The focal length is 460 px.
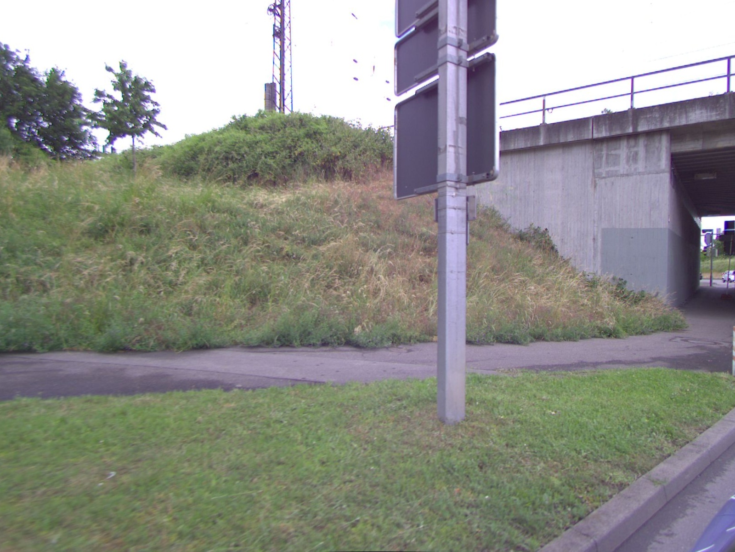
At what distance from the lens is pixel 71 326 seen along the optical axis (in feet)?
21.8

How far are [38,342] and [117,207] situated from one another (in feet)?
15.5

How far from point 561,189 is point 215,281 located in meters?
11.8

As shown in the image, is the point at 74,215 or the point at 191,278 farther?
the point at 74,215

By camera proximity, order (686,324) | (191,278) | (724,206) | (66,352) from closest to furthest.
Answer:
(66,352) < (191,278) < (686,324) < (724,206)

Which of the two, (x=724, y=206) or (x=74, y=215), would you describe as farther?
(x=724, y=206)

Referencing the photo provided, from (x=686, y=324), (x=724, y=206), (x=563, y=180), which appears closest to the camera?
(x=686, y=324)

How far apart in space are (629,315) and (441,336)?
4871 millimetres

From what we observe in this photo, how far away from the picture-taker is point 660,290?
44.4ft

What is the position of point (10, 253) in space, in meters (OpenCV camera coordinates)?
(-6.45, -0.39, 8.42)

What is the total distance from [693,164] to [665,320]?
27.0ft

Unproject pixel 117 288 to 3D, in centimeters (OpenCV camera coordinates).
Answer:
(-452, 21, 840)

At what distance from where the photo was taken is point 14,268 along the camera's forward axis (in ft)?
26.5

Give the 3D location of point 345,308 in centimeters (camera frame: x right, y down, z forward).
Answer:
(-38, 54, 782)

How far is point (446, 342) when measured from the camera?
7.79m

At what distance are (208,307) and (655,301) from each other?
12211 millimetres

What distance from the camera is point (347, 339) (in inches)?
297

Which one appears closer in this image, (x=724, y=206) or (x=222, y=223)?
(x=222, y=223)

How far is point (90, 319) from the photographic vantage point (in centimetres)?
653

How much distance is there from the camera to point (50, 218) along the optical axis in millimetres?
10039

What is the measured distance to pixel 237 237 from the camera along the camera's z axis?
35.0 feet

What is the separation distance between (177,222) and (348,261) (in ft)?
13.4

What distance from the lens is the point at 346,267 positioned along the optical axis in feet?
32.7
